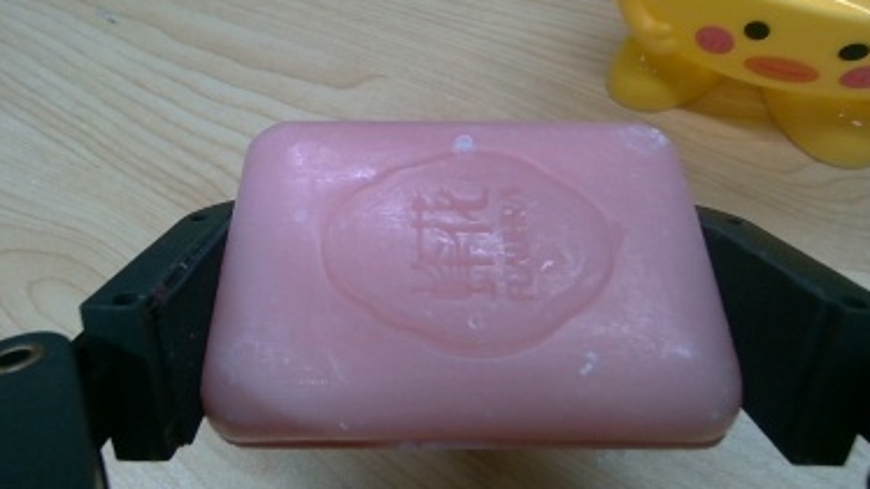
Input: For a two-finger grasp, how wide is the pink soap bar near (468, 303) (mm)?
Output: 47 mm
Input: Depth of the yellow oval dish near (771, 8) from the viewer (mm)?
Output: 120 mm
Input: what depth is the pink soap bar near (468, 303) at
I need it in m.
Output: 0.07 m
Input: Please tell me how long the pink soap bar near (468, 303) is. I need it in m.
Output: 0.07 m
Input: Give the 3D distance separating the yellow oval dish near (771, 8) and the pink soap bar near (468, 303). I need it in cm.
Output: 11 cm
